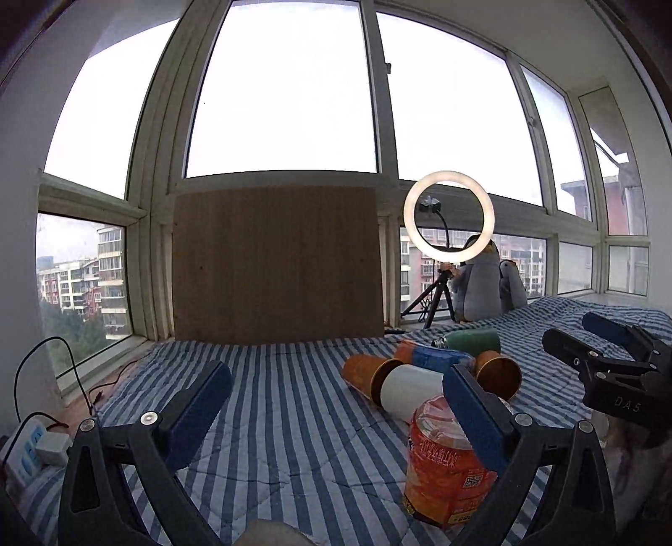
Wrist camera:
- Pixel column 347, row 376: more than 520 millimetres from the lens or not? Format: JSON
- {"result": false}
- Please compare pixel column 474, row 441 and pixel column 247, row 104 and say which is nearer to the camera. Format: JSON
- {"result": "pixel column 474, row 441"}
- So is pixel column 302, row 102 further from the camera than 510 millimetres, would you say? Format: JSON
- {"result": true}
- Less than 1300 millimetres between the lens and pixel column 170, row 191? Format: JSON
- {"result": true}
- hey which is further back, pixel column 516, row 258 or pixel column 122, row 278
Format: JSON
- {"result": "pixel column 516, row 258"}
